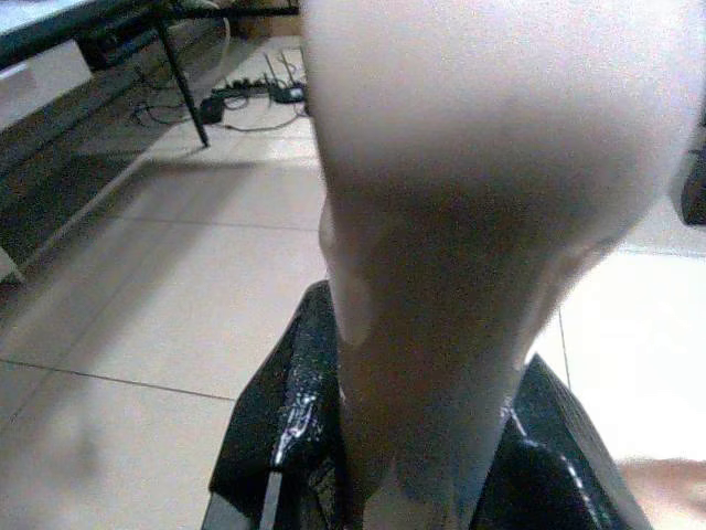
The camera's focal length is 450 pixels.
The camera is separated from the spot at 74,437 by 818 mm.
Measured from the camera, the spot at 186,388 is 863 mm away.
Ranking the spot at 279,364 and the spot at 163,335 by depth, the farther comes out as the spot at 163,335.
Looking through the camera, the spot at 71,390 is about 879 mm away.
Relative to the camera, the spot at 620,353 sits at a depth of 834 mm.
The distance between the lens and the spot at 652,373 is 800 mm.
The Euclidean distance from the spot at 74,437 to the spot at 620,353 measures 1021 mm.
